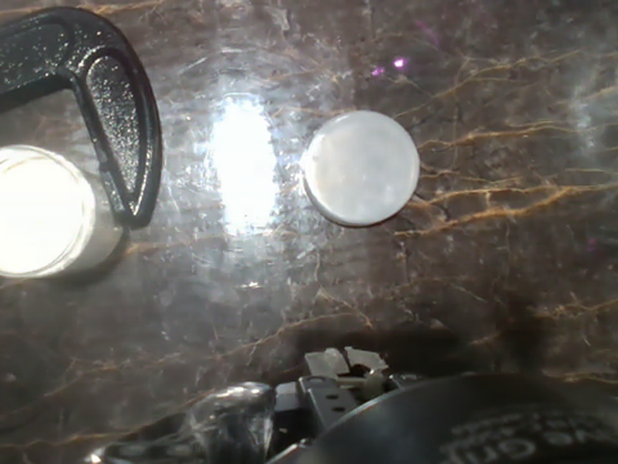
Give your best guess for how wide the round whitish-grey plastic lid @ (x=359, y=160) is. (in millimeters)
63

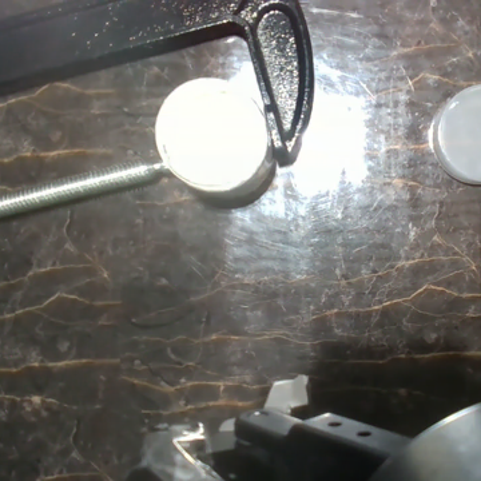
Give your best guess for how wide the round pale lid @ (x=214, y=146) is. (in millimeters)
64

